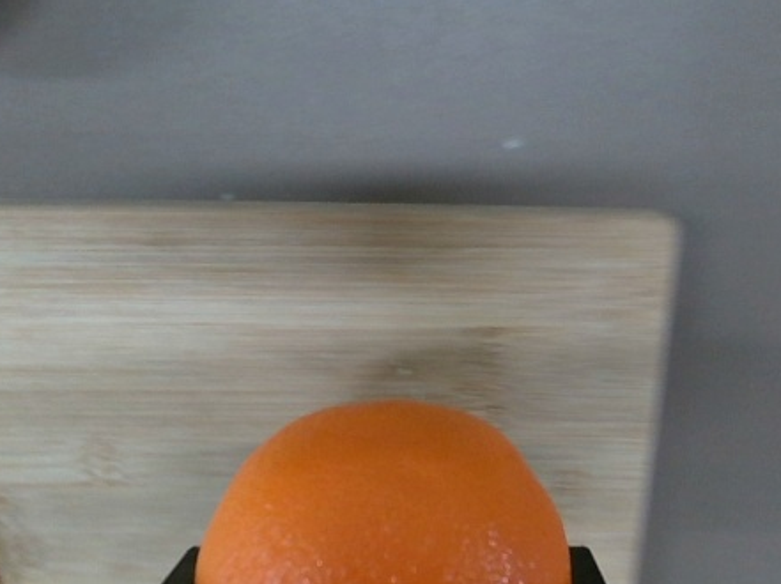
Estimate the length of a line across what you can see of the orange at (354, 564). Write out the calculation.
Real size ≈ 7.0 cm
Edge pixels: (197, 564), (567, 564)
Size in the image = 567 − 197 = 370 px
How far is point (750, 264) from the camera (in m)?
0.221
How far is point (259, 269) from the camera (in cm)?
20.3
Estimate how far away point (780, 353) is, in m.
0.230
